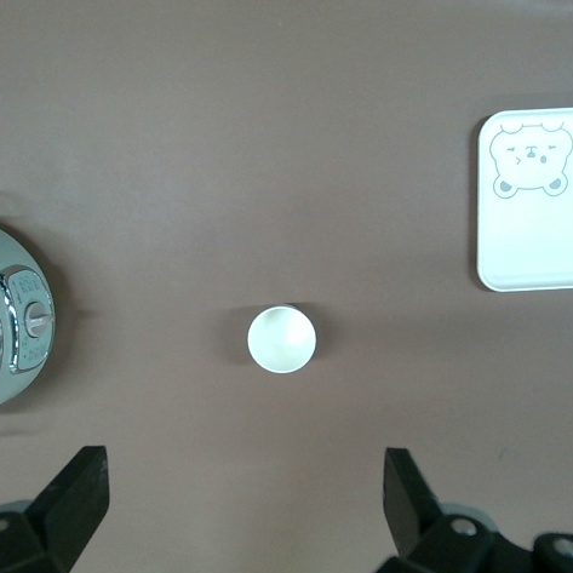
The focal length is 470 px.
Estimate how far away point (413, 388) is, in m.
0.63
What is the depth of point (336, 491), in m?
0.65
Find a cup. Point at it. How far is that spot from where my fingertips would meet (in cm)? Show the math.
Where the fingertips would meet: pixel (245, 473), depth ~ 16.4 cm
Cup: pixel (280, 336), depth ~ 56.8 cm
Ahead = object depth - fingertip depth = 56.8 - 16.4 = 40.4 cm
Right of the fingertips ~ 1.7 cm
Down from the fingertips ~ -1.4 cm
Straight-line distance = sqrt(ahead**2 + right**2 + down**2) = sqrt(40.4**2 + 1.7**2 + (-1.4)**2) = 40.5 cm
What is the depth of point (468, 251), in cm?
60.0
